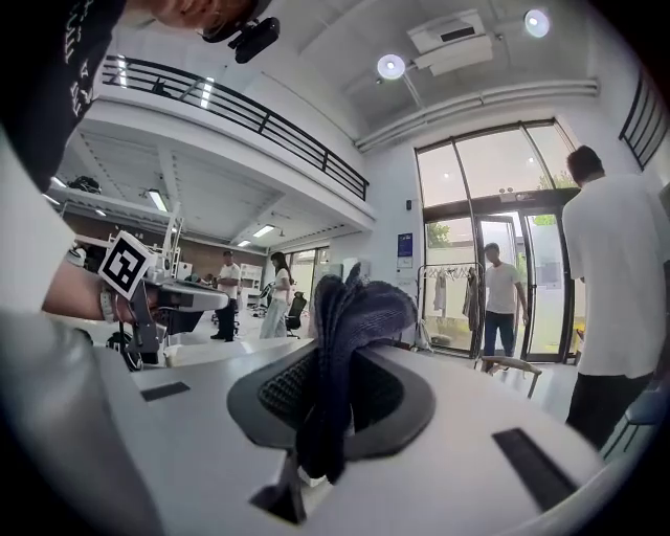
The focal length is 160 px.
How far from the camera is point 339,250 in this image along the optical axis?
3.984 metres

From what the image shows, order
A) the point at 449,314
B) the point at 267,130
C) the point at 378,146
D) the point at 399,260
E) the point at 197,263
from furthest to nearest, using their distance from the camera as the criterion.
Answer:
the point at 197,263, the point at 378,146, the point at 399,260, the point at 449,314, the point at 267,130

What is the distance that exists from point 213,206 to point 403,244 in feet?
13.978

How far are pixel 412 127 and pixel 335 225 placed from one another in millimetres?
2989

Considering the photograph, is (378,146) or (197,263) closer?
(378,146)

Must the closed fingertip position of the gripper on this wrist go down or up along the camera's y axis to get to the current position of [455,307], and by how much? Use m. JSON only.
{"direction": "down", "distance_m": 0.664}

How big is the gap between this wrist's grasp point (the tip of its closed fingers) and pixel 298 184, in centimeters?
234.4

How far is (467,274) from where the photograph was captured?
79.54 inches

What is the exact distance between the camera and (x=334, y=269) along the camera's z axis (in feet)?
11.252

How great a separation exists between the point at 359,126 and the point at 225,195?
3.783 m

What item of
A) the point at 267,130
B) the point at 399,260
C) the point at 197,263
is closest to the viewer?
the point at 267,130

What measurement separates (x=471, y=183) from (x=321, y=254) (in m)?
4.070

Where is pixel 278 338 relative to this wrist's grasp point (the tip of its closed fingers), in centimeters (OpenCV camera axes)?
(-32.5, 39.0, 74.6)

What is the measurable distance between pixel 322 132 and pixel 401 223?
259.7cm

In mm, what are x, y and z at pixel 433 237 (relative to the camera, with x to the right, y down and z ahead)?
(1831, -489, 2657)

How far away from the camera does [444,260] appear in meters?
2.470

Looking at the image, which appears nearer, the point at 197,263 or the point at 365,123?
the point at 365,123

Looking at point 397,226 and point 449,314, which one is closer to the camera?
point 449,314

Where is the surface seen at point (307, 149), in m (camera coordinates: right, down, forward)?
(-0.520, -2.108, 2.535)

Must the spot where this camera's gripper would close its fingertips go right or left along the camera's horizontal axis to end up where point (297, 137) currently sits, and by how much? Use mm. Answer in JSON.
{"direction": "left", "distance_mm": 642}

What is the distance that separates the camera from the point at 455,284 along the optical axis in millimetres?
2211

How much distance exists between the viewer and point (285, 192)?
6.982 ft

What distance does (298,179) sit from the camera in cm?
207.7

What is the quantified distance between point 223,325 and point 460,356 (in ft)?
13.664

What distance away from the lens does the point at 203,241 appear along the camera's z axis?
5.029 m

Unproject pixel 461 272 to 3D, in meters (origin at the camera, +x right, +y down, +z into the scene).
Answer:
(1.969, 0.147, 2.105)

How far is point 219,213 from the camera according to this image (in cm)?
337.4
